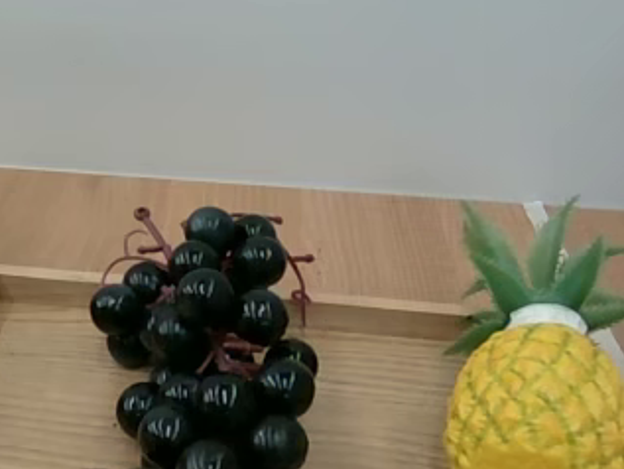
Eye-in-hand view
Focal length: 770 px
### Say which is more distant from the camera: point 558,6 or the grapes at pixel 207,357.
point 558,6

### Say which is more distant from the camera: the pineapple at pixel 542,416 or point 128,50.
point 128,50

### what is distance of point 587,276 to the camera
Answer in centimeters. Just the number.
29.3

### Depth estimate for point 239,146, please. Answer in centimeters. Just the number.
47.4

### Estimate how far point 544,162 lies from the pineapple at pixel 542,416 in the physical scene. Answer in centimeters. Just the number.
27.2

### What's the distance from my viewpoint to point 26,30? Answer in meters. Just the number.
0.433

